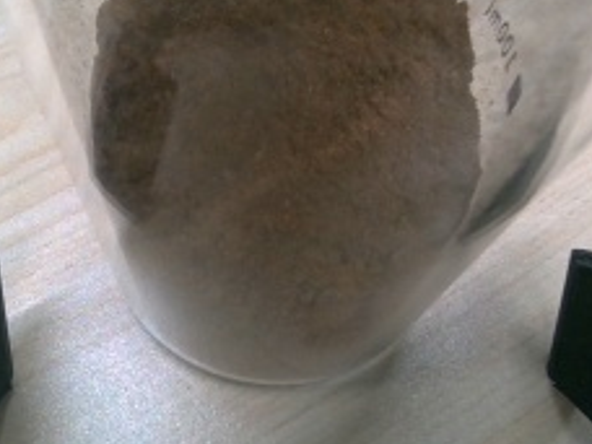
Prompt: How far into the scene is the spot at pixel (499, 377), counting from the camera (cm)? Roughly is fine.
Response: Around 10 cm.

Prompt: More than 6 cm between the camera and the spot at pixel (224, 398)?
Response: yes

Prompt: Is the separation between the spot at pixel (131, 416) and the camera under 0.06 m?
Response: no

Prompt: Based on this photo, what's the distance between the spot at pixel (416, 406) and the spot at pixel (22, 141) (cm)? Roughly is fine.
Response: ~9 cm

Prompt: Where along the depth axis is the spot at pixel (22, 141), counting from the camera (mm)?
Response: About 109 mm from the camera.

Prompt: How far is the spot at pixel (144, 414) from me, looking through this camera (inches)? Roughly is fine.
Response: 3 in.

